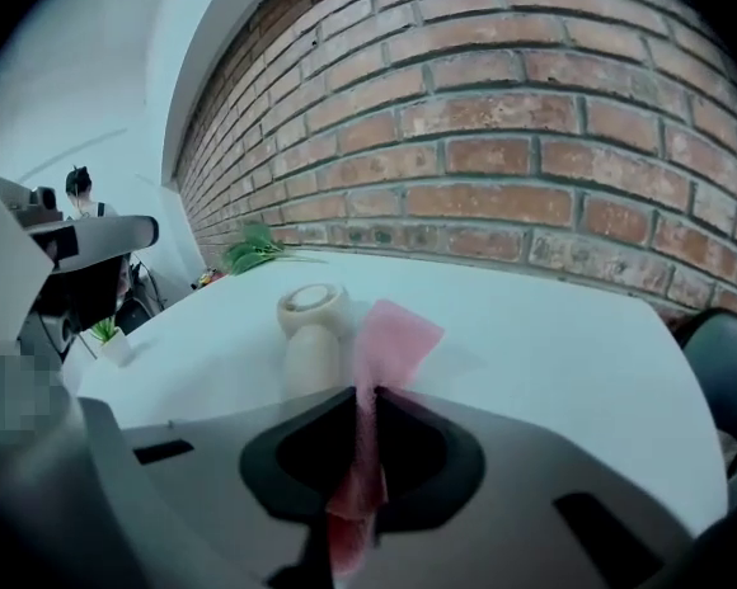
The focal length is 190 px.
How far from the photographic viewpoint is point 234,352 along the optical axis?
0.187m

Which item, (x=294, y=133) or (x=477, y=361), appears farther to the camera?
(x=294, y=133)

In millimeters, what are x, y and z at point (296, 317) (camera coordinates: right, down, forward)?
(-59, 20, 152)

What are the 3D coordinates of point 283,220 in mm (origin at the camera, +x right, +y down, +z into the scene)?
(-228, -200, 473)

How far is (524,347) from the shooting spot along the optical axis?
13.4cm

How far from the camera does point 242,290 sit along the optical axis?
12.93 inches

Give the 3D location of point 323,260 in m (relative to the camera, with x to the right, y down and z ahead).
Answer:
(-0.093, -0.069, 0.384)

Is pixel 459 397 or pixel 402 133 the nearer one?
pixel 459 397

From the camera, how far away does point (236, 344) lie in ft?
0.649

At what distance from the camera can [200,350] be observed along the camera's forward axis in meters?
0.193

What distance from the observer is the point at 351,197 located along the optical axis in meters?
0.327

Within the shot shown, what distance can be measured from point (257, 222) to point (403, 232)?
1.081ft

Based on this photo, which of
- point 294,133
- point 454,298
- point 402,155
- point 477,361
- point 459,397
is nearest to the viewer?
point 459,397

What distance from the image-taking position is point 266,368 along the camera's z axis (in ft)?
0.537

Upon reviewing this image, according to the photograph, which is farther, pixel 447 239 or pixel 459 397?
pixel 447 239

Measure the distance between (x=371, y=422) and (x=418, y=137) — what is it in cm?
32.0

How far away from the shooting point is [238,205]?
23.10 inches

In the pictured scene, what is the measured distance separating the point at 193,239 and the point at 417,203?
2121 mm

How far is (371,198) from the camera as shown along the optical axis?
1.006ft

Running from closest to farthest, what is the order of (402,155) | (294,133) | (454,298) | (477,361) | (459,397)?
1. (459,397)
2. (477,361)
3. (454,298)
4. (402,155)
5. (294,133)

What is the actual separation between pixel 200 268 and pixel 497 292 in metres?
2.263

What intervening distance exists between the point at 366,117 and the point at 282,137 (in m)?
0.228

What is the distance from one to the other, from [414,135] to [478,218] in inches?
5.80
